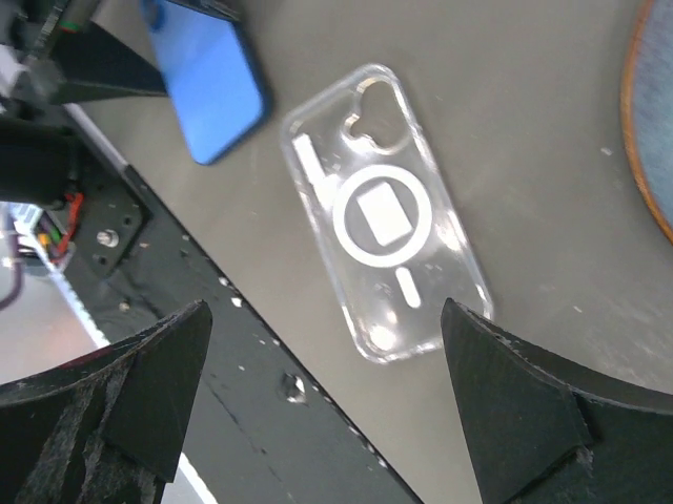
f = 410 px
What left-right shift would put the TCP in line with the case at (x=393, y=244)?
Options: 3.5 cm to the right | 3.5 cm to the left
3.5 cm to the right
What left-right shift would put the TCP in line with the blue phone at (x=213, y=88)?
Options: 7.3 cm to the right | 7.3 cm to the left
7.3 cm to the left
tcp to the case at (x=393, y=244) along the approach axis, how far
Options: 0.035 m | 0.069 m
0.069 m
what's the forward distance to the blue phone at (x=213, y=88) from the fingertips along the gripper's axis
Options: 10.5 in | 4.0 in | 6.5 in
6.5 in
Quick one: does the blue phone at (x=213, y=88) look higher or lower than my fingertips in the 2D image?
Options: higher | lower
higher
